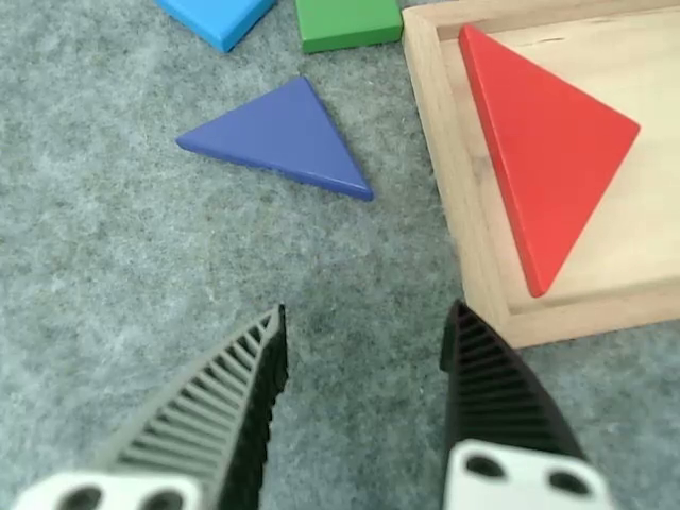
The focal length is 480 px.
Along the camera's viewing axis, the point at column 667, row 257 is 12 cm out.
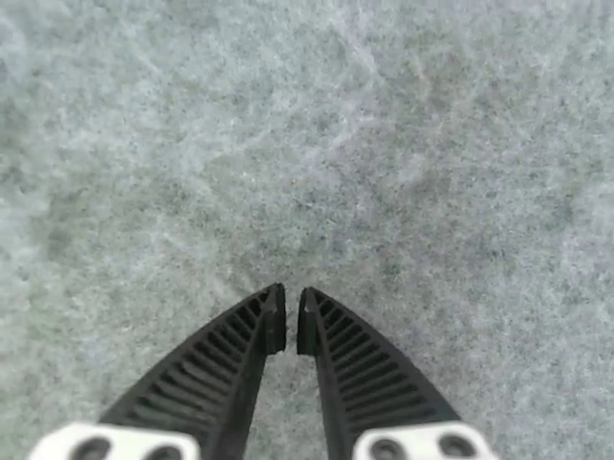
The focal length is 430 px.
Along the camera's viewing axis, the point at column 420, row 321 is 15 cm out.
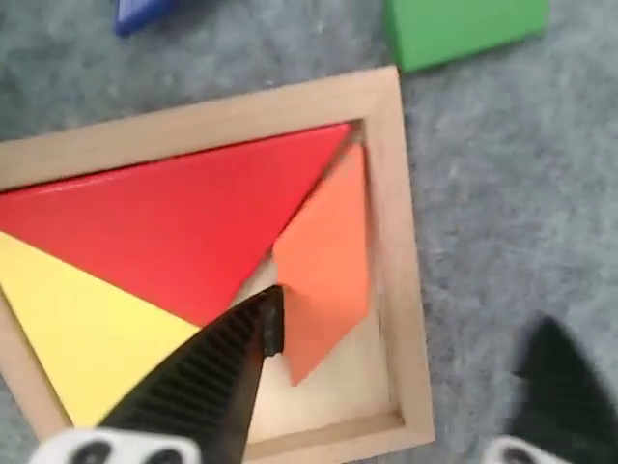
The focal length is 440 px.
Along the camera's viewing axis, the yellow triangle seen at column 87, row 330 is 13 cm out.
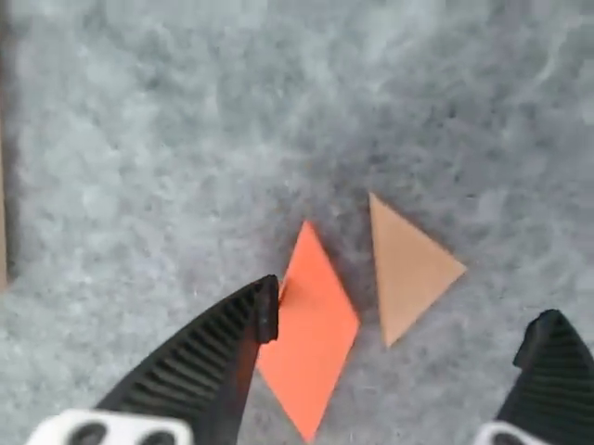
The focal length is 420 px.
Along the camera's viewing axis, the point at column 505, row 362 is 14 cm out.
